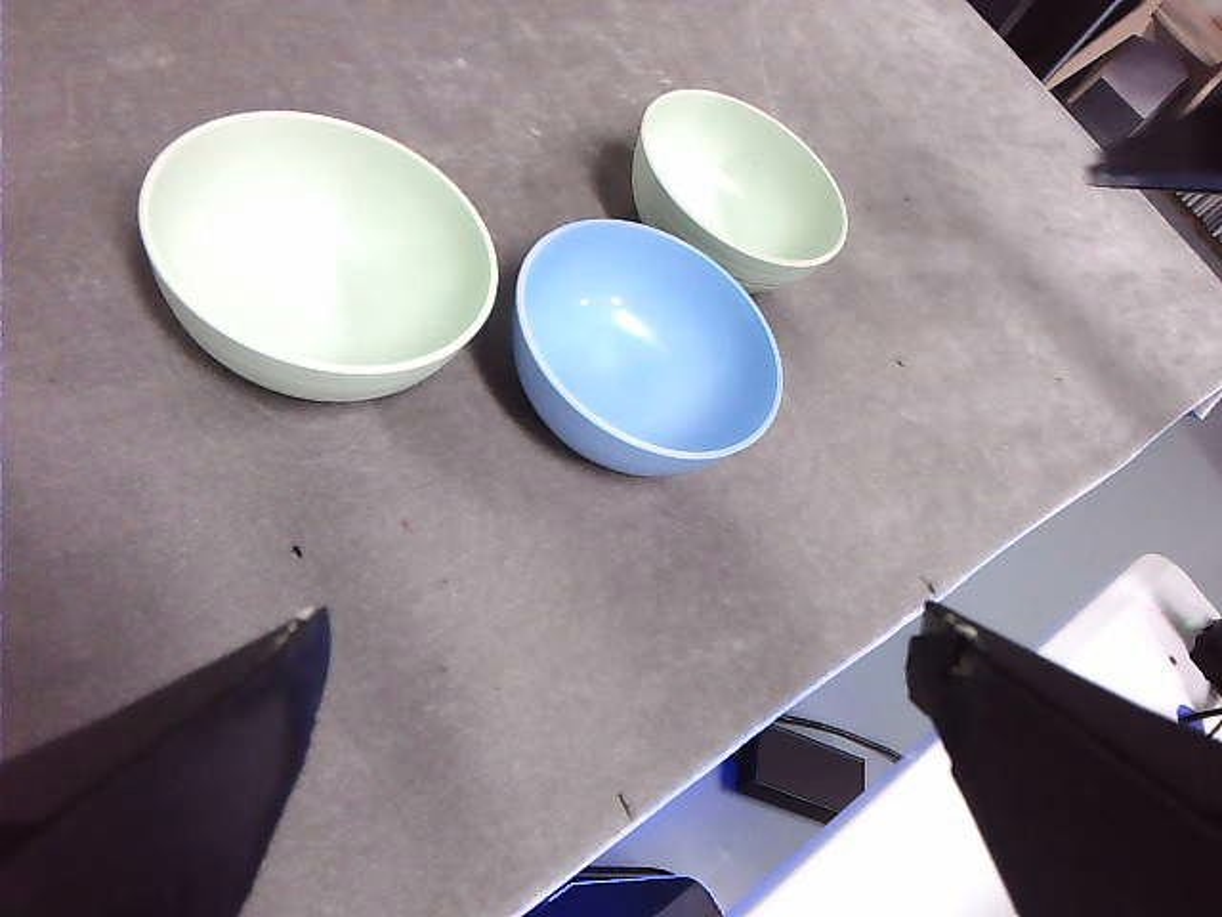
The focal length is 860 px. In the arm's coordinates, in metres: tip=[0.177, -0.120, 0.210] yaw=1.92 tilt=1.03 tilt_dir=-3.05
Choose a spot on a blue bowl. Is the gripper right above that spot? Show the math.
Blue bowl: pixel (648, 344)
Spot straight below the gripper: (383, 879)
Gap right in the picture: about 0.096 m
Gap up in the picture: about 0.264 m
Picture right, in the arm's axes = (cos(yaw), sin(yaw)) = (cos(1.92), sin(1.92)) = (-0.342, 0.940)
Picture up, in the arm's axes = (-sin(yaw), cos(yaw)) = (-0.940, -0.342)
Move = gap right * picture right + gap up * picture up = 0.096 * (-0.342, 0.940) + 0.264 * (-0.940, -0.342) = (-0.281, 0.000) m
New position = tip + move = (0.177, -0.120) + (-0.281, 0.000) = (-0.104, -0.120) m
Length of the move = sqrt((-0.281)^2 + 0.000^2) = 0.281 m
Lined up (within 0.02 m)? 0.281 >= 0.02, so no
